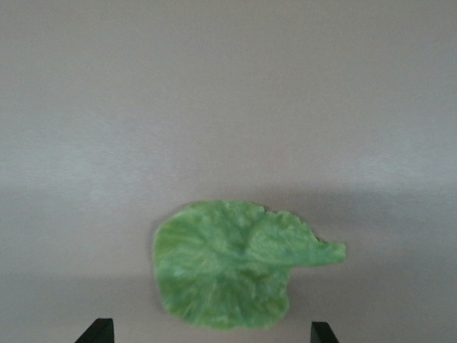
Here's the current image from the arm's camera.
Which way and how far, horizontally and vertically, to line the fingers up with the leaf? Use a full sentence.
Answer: Along its own axes, the gripper should go toward the leaf by 0.4 cm to the right and 1.8 cm up.
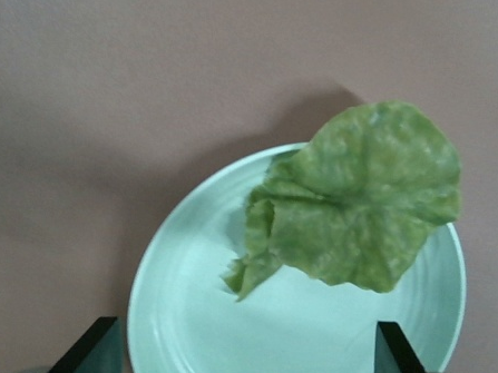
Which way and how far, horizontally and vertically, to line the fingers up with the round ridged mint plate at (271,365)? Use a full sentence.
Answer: Along its own axes, the gripper should go toward the round ridged mint plate by 0.7 cm to the right and 6.1 cm down.
